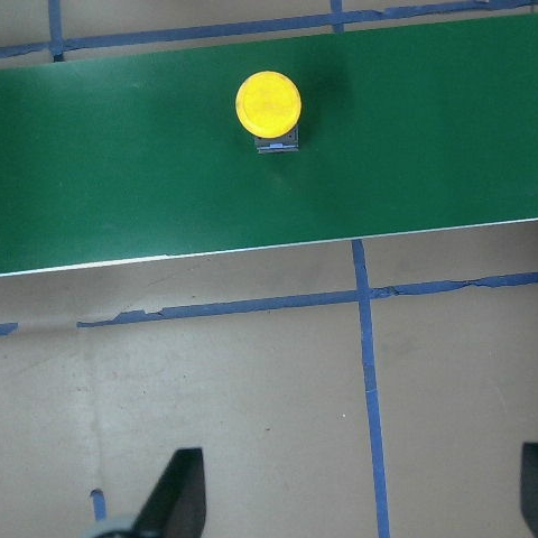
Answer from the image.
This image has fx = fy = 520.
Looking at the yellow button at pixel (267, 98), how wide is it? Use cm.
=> ~4.1 centimeters
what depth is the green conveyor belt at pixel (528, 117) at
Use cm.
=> ~38.0 centimeters
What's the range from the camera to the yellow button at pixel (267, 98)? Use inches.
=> ~13.1 inches
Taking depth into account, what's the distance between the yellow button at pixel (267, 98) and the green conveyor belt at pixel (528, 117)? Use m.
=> ~0.191 meters
